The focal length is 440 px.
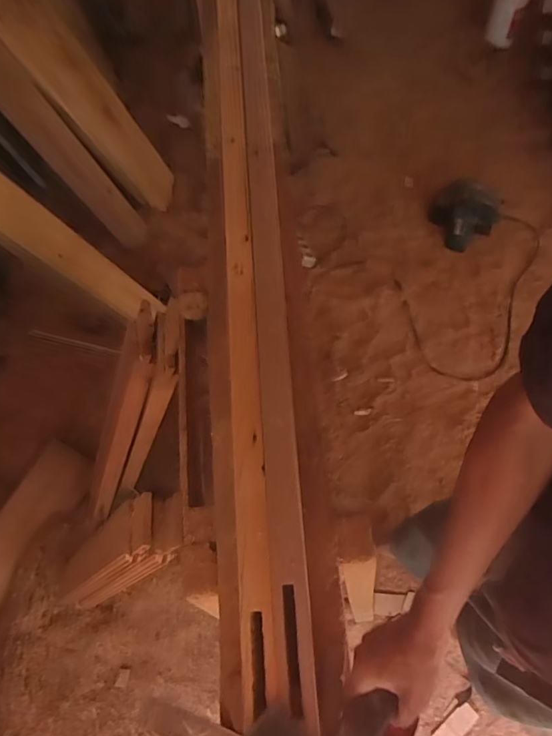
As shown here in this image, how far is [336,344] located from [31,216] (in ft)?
2.876

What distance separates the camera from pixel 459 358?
57.86 inches

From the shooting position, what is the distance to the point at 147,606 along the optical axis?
41.15 inches

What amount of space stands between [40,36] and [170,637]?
1.554m

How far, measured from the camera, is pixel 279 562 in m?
0.450

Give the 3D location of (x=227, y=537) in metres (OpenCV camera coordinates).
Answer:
(-0.063, 0.233, 0.572)

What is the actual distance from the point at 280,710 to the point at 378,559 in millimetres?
873

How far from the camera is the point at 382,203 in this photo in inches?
71.32

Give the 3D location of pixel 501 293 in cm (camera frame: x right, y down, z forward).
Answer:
(82.1, -25.3, 154.4)

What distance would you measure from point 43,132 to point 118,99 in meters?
0.344

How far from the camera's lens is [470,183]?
1594 millimetres

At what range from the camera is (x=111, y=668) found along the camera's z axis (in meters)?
0.982

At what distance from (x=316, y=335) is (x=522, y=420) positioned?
1.242m

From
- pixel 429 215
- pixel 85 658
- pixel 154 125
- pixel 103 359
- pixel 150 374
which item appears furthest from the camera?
pixel 154 125

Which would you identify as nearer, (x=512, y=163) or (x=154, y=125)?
(x=512, y=163)

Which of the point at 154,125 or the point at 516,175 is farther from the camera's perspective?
the point at 154,125

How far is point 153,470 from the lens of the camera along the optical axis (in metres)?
1.140

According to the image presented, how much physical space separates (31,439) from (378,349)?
3.428 ft

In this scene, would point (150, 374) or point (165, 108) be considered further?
point (165, 108)

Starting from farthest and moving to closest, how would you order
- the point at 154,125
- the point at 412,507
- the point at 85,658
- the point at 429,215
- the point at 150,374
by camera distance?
the point at 154,125
the point at 429,215
the point at 412,507
the point at 85,658
the point at 150,374

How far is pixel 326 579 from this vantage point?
0.524 meters

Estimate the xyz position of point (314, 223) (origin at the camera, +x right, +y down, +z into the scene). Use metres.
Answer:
(0.168, -0.507, 1.774)

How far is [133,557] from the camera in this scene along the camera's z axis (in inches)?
24.87
